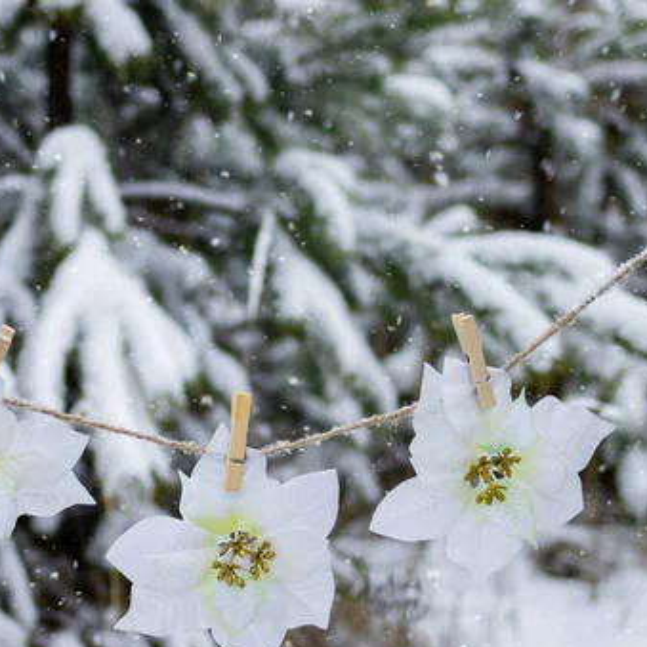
1. How big is the flower petal located at (163, 554) along its longest side? In cm, please.
7.5
2. Determine whether the flower petal located at (163, 554) is narrower than 10 centimetres.
Yes.
3. Would you say the wooden clothespin located at (237, 441) is wider than 2 centimetres?
No.
4. How far away from the viewer does the flower petal located at (163, 554) sit? In cm, please.
83.1
5. How big is the wooden clothespin located at (237, 441) along its longest side? In cm, please.
6.9
6. How far away does the wooden clothespin located at (237, 441) sit from the point where this was shot? In cm, please.
81.8
